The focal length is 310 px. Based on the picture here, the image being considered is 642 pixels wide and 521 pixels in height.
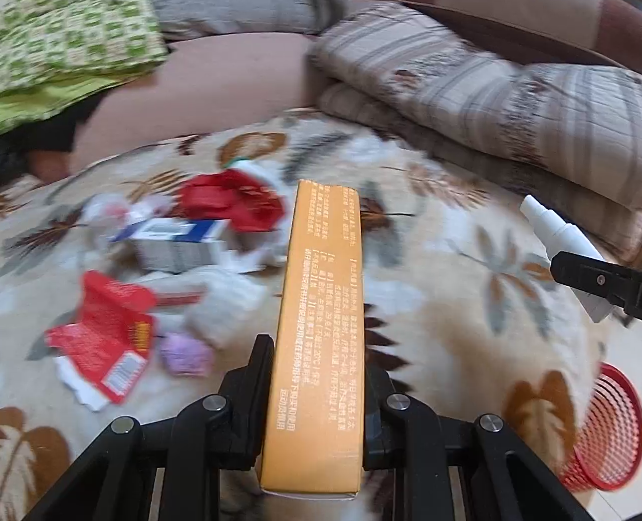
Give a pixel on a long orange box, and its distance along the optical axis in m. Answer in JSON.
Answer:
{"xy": [321, 311], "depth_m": 0.081}

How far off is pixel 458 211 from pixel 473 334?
19.7 cm

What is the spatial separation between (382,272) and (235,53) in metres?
0.587

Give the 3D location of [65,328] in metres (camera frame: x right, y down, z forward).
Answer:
(-0.193, 0.051, 0.170)

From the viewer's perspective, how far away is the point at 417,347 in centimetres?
21.0

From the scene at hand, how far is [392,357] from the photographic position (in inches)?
7.95

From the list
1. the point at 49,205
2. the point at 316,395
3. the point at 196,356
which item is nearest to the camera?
the point at 316,395

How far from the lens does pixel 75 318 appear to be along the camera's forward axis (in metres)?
0.189

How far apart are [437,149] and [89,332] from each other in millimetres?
584

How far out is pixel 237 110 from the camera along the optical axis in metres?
0.576

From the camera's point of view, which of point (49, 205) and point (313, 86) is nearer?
point (49, 205)

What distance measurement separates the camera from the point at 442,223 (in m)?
0.342

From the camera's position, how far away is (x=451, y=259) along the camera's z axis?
11.58 inches

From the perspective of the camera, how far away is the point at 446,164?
498 millimetres

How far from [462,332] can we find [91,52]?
2.186ft

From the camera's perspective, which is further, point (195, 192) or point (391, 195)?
point (391, 195)

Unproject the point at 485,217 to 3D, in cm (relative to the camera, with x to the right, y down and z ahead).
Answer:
(21.7, -5.7, 36.3)

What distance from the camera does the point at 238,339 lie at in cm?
20.4
